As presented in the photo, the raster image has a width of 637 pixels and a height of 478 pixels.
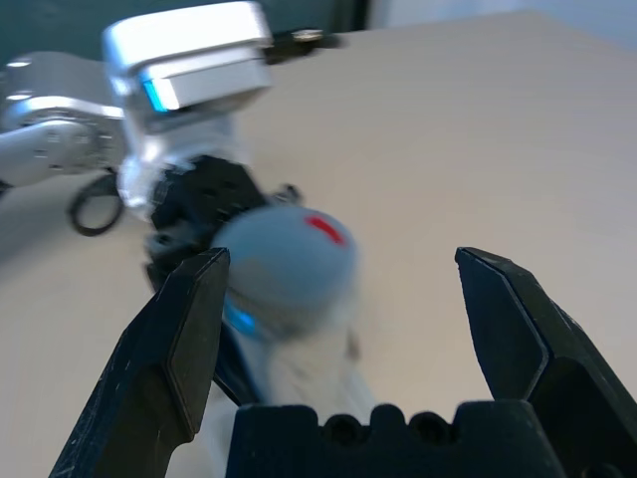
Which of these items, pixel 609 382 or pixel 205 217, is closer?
pixel 609 382

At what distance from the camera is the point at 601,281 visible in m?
0.37

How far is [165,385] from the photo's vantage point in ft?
0.27

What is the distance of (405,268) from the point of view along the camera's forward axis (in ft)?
1.22

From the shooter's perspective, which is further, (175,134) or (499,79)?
(499,79)

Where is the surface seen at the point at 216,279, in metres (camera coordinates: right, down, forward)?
(-0.028, 0.012, 0.114)

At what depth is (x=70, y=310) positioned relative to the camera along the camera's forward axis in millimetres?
323

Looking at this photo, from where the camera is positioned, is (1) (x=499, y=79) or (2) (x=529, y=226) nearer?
(2) (x=529, y=226)

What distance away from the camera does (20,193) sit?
421mm

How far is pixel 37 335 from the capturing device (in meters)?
0.30

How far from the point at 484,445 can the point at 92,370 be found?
0.30 meters

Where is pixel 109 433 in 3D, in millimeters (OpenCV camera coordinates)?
(-35, 33, 66)

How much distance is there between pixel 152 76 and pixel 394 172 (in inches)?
14.75

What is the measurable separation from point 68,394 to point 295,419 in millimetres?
284

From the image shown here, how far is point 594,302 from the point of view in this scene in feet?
1.16

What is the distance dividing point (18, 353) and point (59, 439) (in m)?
0.08

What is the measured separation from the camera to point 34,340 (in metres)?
0.30
